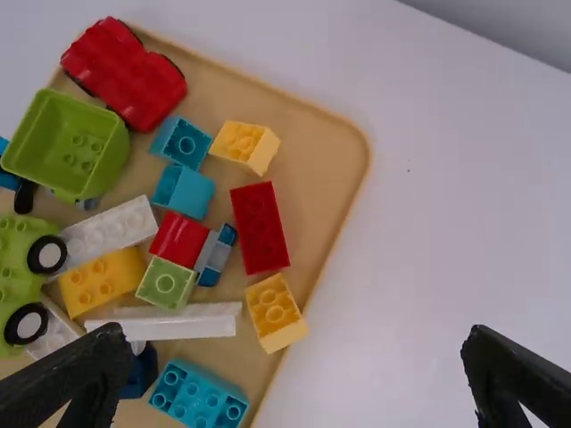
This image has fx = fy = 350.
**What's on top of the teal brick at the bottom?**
It has rows of raised round studs.

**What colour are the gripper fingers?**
Black

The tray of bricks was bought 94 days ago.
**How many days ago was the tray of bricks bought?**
94 days ago

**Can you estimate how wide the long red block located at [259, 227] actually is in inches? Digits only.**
1.3

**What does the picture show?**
A tan tray of colourful toy building bricks and vehicle pieces sits on a white surface, with dark gripper fingers at the photo's edge.

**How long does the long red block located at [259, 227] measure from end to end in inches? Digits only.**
2.5

